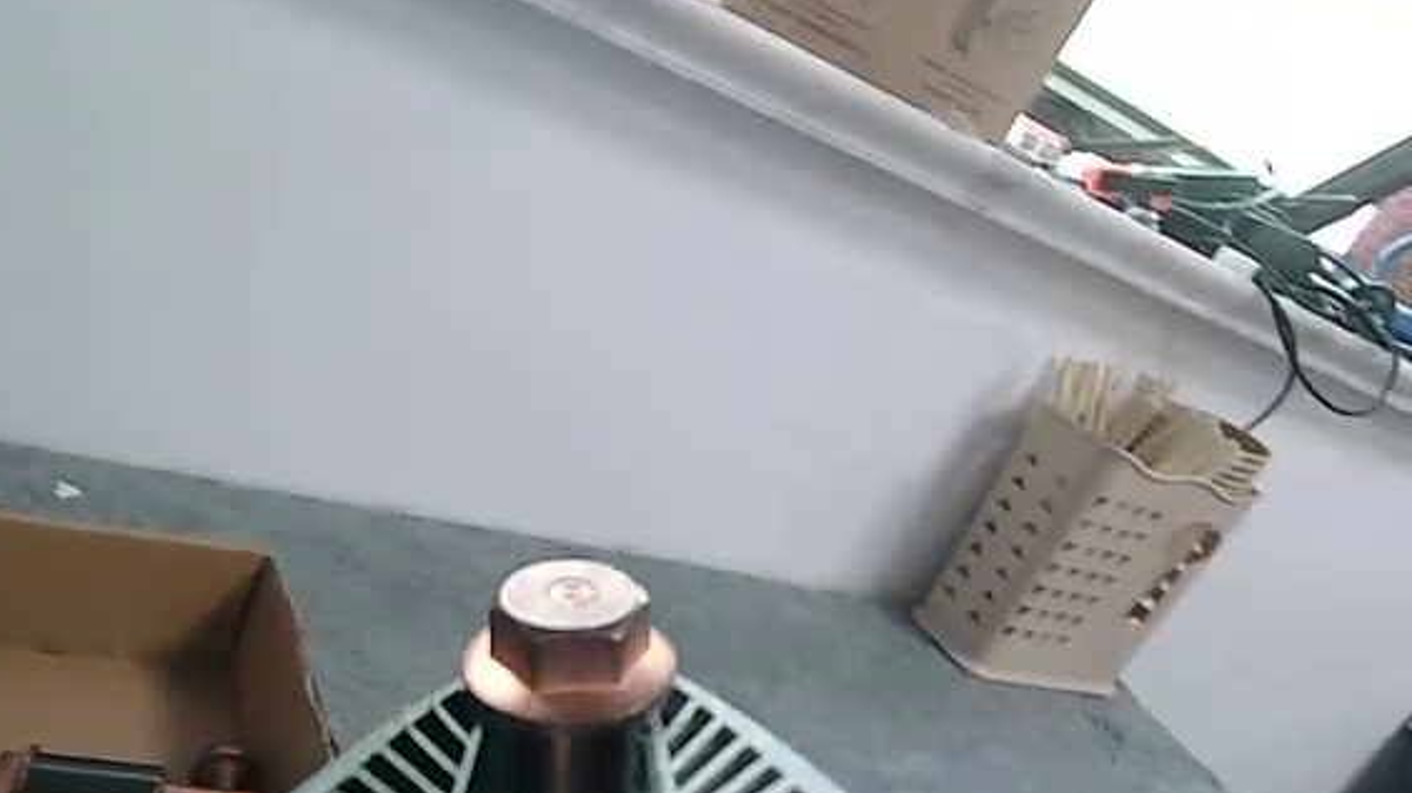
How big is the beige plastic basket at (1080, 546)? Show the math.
Actual span ≈ 15.9 cm
Edges: (1008, 682), (1140, 464)
Apparent span = √((1140 − 1008)² + (682 − 464)²) = 255 px
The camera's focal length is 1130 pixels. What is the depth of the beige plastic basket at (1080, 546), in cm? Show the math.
Distance = focal length × actual span / apparent span = 1130 × 15.9 / 255 = 70.5 cm
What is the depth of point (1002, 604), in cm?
69.3
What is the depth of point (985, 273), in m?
0.62
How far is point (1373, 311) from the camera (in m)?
0.77
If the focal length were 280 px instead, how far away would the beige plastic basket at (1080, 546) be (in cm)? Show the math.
Distance = focal length × actual span / apparent span = 280 × 15.9 / 255 = 17.5 cm
